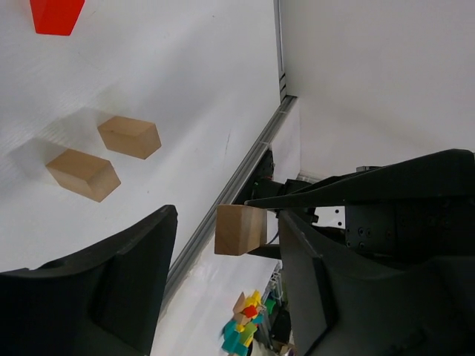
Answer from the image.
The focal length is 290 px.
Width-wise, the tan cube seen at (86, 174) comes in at 0.032 meters.
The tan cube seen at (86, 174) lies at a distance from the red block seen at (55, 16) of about 0.111 meters.
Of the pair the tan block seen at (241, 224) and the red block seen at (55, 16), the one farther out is the red block.
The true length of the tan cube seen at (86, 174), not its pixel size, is 0.055 meters.
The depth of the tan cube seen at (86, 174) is 0.215 meters.
